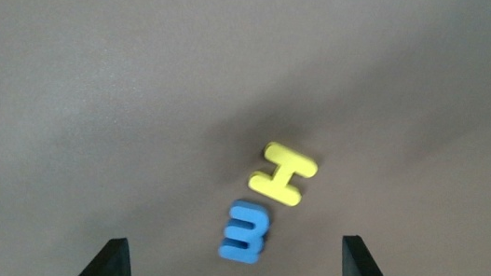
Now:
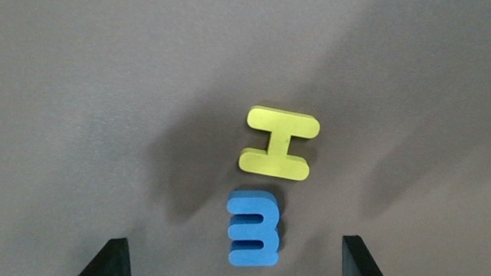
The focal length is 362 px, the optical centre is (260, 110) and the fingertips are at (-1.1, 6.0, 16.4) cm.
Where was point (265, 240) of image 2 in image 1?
[251, 243]
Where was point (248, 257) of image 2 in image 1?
[234, 253]
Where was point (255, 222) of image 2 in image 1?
[248, 228]
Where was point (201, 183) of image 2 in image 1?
[214, 187]
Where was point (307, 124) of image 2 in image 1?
[309, 166]
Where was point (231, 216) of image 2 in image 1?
[230, 219]
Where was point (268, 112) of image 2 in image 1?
[282, 150]
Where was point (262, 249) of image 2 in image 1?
[247, 249]
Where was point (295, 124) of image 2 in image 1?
[300, 164]
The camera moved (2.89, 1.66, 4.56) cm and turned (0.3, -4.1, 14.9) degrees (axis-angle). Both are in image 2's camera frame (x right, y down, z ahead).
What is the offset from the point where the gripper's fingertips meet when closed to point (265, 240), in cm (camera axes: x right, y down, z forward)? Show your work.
Same point in image 1: (251, 243)
Lens distortion: small
With the camera's turn undone = (251, 243) rotated by (-0.3, 4.1, -14.9) degrees = (312, 240)
Shift in x = 312 - 265 = 47 px
Pixels from centre = 312 - 260 = 52 px
Depth = (focal length * move right - pixels from centre * move ahead) / shift = (362 * 2.89 - 52 * 4.56) / 47 = (1046.18 - 237.12) / 47 = 809.06 / 47 = 17.2 cm
Right of the camera = (x - centre x) * depth / focal length = (265 - 260) * 17.2 / 362 = 0.2 cm
Down from the camera = (y - centre y) * depth / focal length = (240 - 110) * 17.2 / 362 = 6.2 cm
Offset = (right, down, depth) - fingertips = (0.2, 6.2, 17.2) - (-1.1, 6.0, 16.4) = (1.3, 0.2, 0.8) cm
Would closing now pinch that exact spot? maybe
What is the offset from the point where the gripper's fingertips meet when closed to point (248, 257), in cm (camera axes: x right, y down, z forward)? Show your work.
Same point in image 1: (234, 253)
Lens distortion: small
With the camera's turn undone = (234, 253) rotated by (-0.3, 4.1, -14.9) degrees = (298, 254)
Shift in x = 298 - 248 = 50 px
Pixels from centre = 298 - 260 = 38 px
Depth = (focal length * move right - pixels from centre * move ahead) / shift = (362 * 2.89 - 38 * 4.56) / 50 = (1046.18 - 173.28) / 50 = 872.9 / 50 = 17.5 cm
Right of the camera = (x - centre x) * depth / focal length = (248 - 260) * 17.5 / 362 = -0.6 cm
Down from the camera = (y - centre y) * depth / focal length = (257 - 110) * 17.5 / 362 = 7.1 cm
Offset = (right, down, depth) - fingertips = (-0.6, 7.1, 17.5) - (-1.1, 6.0, 16.4) = (0.5, 1.1, 1.1) cm
Would closing now pinch that exact spot? maybe
